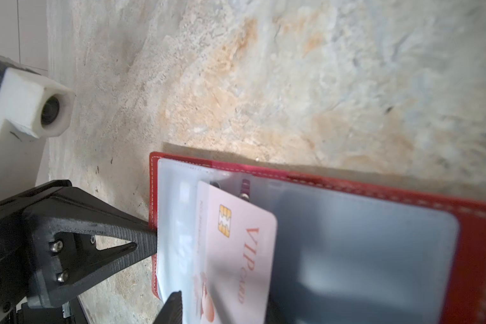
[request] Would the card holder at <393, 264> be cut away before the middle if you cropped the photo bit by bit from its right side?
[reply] yes
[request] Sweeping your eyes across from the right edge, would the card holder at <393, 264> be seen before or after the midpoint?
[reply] before
